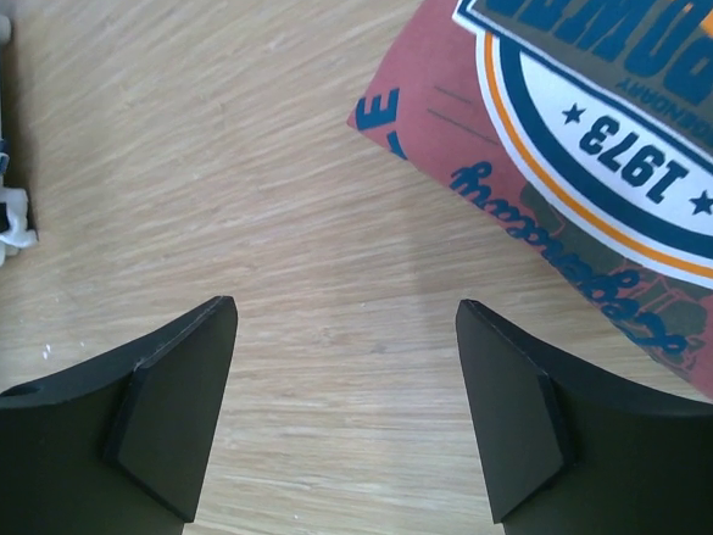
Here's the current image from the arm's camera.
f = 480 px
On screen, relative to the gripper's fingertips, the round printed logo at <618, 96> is higher.
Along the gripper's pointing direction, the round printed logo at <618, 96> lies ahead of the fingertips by 0.059 metres.
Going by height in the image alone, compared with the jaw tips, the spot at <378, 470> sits lower.
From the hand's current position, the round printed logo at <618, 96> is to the right.
